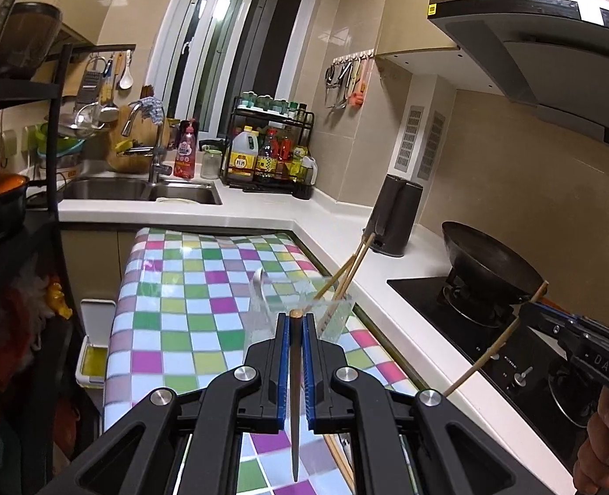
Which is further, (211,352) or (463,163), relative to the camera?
(463,163)

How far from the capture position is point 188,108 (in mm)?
1181

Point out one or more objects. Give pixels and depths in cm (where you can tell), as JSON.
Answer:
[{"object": "checked tablecloth", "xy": [191, 319], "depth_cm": 45.0}, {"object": "chopstick", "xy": [295, 407]}]

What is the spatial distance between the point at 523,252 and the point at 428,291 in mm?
438

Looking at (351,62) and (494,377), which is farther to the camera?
(351,62)

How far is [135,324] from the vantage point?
38.4 cm

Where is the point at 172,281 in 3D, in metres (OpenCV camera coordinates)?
(-0.283, 0.071, 0.529)

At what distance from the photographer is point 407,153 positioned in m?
1.035

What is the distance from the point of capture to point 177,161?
44.33 inches

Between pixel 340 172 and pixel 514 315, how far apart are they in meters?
0.858

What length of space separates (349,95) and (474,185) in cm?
62.9

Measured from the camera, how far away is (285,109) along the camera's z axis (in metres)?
1.183

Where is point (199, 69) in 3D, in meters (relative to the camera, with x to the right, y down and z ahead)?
(-0.537, -0.927, 1.103)

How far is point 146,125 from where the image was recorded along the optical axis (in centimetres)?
87.7

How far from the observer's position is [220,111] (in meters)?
1.241

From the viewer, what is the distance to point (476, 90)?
0.808m

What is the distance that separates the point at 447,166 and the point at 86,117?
1609 mm

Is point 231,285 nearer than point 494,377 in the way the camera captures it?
No
